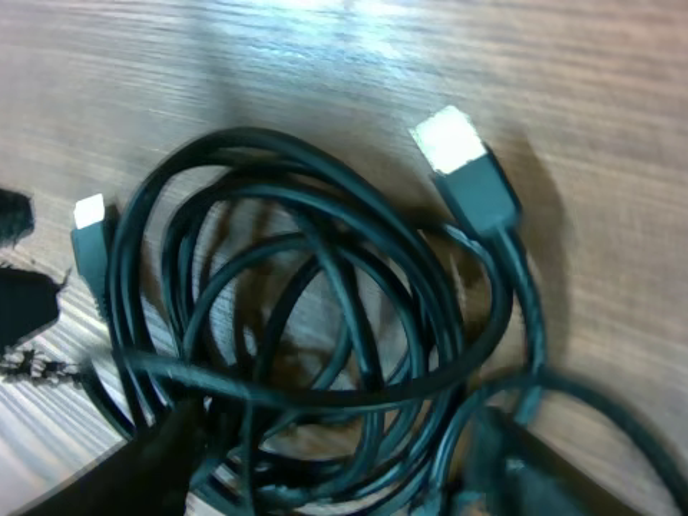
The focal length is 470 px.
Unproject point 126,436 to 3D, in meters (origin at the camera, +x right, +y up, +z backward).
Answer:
(-0.095, -0.078, -0.202)

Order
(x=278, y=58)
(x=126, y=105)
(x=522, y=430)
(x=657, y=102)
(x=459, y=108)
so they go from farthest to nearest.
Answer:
(x=126, y=105)
(x=278, y=58)
(x=459, y=108)
(x=657, y=102)
(x=522, y=430)

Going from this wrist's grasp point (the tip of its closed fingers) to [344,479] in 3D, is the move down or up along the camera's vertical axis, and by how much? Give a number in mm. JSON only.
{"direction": "down", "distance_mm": 35}

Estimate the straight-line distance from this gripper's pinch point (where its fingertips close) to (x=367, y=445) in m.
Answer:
0.048

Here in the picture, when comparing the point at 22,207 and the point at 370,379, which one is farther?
the point at 22,207

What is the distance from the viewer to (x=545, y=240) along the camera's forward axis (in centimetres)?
12.7

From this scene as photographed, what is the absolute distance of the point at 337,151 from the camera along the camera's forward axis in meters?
0.150

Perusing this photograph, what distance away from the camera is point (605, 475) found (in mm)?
129

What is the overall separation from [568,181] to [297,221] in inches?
2.98

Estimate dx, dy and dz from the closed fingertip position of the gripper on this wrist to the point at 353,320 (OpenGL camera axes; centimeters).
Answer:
(0.4, 1.7, -3.7)

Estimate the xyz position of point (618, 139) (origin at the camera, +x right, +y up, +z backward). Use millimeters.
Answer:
(68, 29, -116)

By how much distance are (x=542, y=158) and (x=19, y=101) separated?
0.238m

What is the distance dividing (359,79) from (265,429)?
0.116m

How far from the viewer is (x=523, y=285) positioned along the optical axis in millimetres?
123

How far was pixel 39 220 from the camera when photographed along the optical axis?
22.8 centimetres

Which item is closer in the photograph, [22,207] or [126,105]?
[22,207]

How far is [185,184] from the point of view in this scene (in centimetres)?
18.0

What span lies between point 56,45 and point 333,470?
0.213 m

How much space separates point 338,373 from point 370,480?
0.114 feet

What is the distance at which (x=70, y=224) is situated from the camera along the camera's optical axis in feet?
0.714

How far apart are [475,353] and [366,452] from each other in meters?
0.046

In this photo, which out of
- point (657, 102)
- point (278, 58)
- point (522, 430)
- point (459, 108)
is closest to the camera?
point (522, 430)

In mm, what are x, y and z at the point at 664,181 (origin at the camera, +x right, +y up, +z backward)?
(78, 19, -113)

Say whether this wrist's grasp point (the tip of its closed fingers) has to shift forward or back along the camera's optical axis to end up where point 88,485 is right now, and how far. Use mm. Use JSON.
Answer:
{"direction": "back", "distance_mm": 34}

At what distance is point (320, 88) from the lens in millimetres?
150

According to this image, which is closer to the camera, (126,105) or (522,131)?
(522,131)

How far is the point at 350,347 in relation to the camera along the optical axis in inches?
5.82
